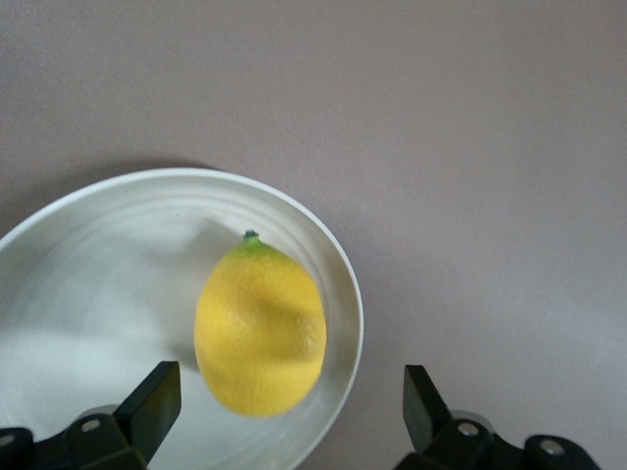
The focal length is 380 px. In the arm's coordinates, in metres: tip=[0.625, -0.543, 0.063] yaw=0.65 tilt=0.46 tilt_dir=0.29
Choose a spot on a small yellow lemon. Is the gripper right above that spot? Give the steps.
Small yellow lemon: pixel (260, 328)
Where the gripper would land: (292, 382)
Gap right in the image ≈ -0.011 m
Gap up in the image ≈ 0.026 m
Image right, in the arm's axes = (cos(yaw), sin(yaw)) = (cos(0.65), sin(0.65)) = (0.796, 0.605)
Image up, in the arm's axes = (-sin(yaw), cos(yaw)) = (-0.605, 0.796)
Move = gap right · image right + gap up · image up = -0.011 · (0.796, 0.605) + 0.026 · (-0.605, 0.796) = (-0.024, 0.014) m
Goal = tip + move = (0.625, -0.543) + (-0.024, 0.014) = (0.601, -0.529) m
Length of the move = √((-0.024)² + 0.014²) = 0.028 m
Lined up (within 0.02 m)? 0.028 ≥ 0.02, so no
